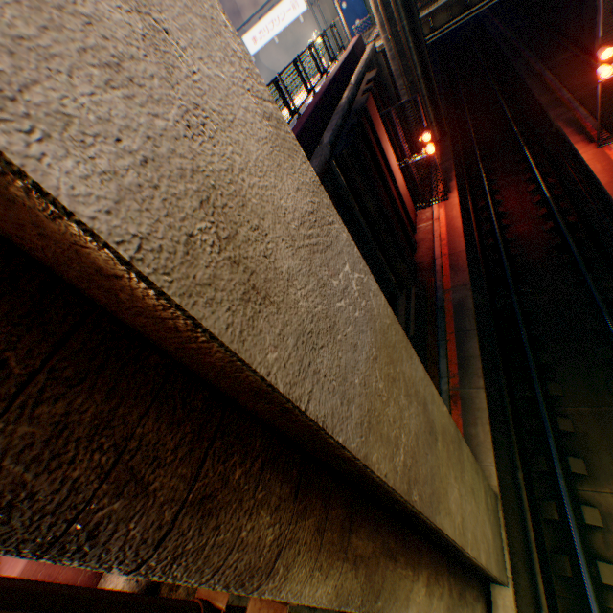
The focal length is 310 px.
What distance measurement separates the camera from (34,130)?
80cm

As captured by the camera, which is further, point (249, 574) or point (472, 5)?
point (472, 5)

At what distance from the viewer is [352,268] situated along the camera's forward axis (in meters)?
2.42

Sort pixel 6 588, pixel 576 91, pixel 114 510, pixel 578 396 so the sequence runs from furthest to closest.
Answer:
pixel 576 91, pixel 578 396, pixel 6 588, pixel 114 510

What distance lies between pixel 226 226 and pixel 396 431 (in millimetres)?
2135

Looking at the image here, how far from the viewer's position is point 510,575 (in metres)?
6.13

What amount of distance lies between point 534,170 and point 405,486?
56.5 ft

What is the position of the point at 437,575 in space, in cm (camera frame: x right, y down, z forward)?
(164, 336, 384)

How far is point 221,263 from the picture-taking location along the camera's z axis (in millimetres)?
1267

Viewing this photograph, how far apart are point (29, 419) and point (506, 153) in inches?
857

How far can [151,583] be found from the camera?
3.09 meters

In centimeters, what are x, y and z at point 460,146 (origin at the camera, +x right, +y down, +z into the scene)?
(1027, -1072, 2048)

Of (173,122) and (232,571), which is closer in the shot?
(173,122)

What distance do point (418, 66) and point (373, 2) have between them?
3784 mm

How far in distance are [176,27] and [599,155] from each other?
16.3 metres

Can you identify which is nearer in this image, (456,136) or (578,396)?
(578,396)

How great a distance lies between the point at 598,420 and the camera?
25.2ft

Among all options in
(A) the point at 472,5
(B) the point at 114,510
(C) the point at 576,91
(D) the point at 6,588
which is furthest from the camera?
(A) the point at 472,5

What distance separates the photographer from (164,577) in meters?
1.37

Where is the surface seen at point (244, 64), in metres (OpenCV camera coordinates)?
(-0.34, -1.33, 1.69)

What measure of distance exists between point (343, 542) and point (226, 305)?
2140mm

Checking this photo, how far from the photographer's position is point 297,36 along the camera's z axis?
26141 millimetres

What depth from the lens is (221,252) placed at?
4.20ft
